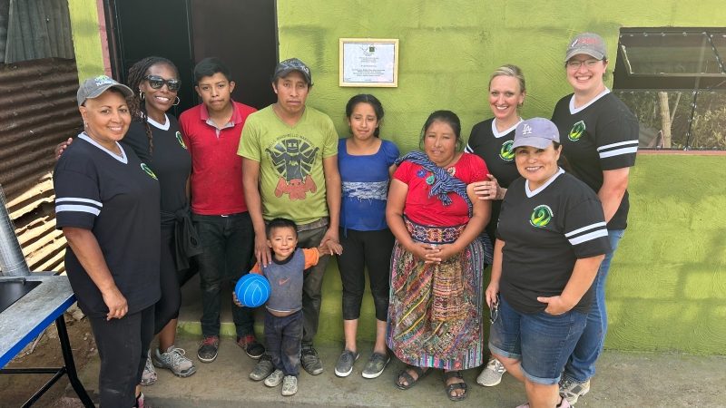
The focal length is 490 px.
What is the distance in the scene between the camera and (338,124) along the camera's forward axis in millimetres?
3518

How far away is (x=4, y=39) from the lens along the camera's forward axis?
459 cm

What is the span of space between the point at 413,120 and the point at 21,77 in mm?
4135

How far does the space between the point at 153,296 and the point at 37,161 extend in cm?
350

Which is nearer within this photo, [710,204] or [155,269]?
[155,269]

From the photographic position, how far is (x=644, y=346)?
3.73 metres

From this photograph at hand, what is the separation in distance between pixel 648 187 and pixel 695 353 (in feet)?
4.56

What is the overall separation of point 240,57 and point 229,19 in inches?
16.7

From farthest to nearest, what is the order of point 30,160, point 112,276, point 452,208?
point 30,160
point 452,208
point 112,276

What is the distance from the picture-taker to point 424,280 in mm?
3125

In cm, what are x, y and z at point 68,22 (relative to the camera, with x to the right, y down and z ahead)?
(-339, -209, 561)

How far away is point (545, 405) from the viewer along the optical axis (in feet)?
8.80

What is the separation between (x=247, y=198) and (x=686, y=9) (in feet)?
10.2

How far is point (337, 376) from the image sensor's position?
136 inches

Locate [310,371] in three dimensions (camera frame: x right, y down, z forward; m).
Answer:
(-0.37, 1.19, 3.46)

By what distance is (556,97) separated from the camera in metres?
3.36

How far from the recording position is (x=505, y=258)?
8.55ft

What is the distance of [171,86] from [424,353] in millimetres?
2342

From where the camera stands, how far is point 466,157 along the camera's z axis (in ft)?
9.71

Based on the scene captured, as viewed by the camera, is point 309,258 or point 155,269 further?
point 309,258

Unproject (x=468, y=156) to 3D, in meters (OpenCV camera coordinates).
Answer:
(0.64, -0.29, 2.96)

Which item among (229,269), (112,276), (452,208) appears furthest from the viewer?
(229,269)
